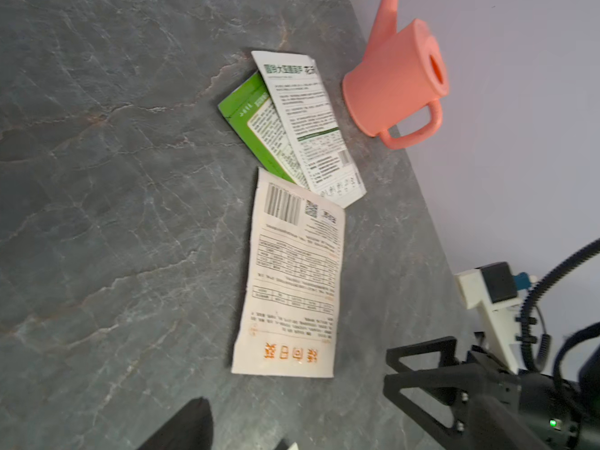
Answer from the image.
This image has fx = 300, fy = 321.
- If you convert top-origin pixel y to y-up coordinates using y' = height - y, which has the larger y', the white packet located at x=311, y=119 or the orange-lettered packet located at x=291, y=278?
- The white packet
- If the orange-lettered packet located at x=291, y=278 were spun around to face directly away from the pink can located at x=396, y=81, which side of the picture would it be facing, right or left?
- Left
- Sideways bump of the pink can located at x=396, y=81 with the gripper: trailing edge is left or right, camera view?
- Left
